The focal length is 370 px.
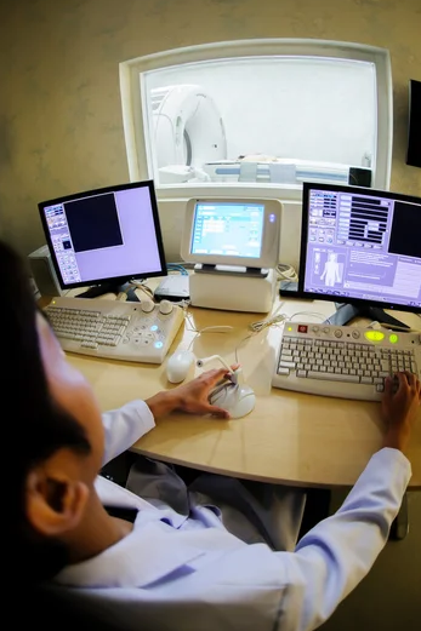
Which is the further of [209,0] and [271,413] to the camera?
[209,0]

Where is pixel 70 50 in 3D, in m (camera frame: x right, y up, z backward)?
(-0.61, 1.17, -1.64)

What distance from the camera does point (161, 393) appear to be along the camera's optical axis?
1.03 meters

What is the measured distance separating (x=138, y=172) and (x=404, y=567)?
206cm

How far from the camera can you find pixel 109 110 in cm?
170

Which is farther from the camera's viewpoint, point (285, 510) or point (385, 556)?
point (385, 556)

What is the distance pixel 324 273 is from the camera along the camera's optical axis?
125cm

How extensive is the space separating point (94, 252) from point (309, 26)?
3.94 ft

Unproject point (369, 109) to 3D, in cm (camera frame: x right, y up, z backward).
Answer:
(127, 165, -293)

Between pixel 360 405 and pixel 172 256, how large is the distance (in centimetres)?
122

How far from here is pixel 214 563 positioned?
569 mm

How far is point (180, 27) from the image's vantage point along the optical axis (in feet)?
4.99

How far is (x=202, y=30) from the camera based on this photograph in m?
1.51

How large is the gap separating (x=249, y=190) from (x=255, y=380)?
1.04 metres

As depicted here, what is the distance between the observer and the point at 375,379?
3.40 feet

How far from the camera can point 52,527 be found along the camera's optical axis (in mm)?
424

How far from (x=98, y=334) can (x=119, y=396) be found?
0.28 meters

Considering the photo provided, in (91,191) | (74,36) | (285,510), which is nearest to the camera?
(285,510)

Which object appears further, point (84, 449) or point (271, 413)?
point (271, 413)

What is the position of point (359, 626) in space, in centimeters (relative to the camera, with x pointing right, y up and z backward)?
(50, -105, -123)

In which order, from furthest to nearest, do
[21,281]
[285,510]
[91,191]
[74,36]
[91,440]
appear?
1. [74,36]
2. [91,191]
3. [285,510]
4. [91,440]
5. [21,281]

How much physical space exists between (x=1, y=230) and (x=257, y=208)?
1.56 metres

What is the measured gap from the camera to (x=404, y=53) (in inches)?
53.3
